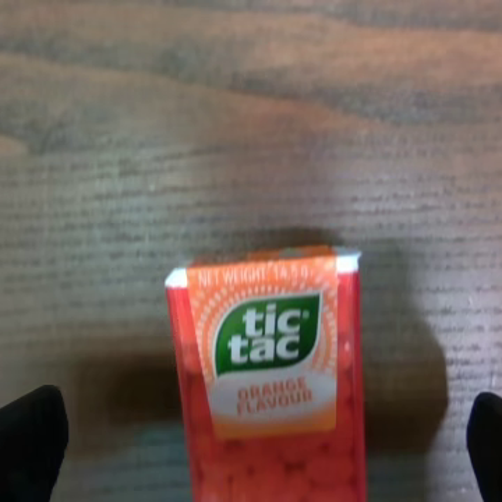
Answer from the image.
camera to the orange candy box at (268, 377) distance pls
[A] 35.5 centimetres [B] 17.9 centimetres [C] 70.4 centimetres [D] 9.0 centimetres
D
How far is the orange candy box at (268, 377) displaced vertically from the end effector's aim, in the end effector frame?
up by 1.3 centimetres
